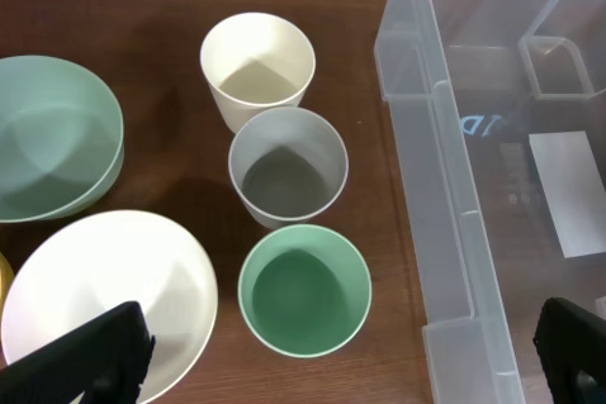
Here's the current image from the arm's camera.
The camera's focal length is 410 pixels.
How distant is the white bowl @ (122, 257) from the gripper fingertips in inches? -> About 9.9 in.
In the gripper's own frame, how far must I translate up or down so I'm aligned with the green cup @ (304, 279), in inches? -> Down: 5.4 in.
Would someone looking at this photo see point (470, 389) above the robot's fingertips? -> No.
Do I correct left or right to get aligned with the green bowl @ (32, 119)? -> Left.
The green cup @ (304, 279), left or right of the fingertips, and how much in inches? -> Left: 1.3 in.
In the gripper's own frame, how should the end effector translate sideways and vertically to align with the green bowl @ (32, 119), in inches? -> Left: 9.6 in; down: 1.0 in.
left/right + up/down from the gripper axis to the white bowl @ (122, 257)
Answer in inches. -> Left: 6.3 in; down: 4.2 in.
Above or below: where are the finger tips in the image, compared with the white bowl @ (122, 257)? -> Below.
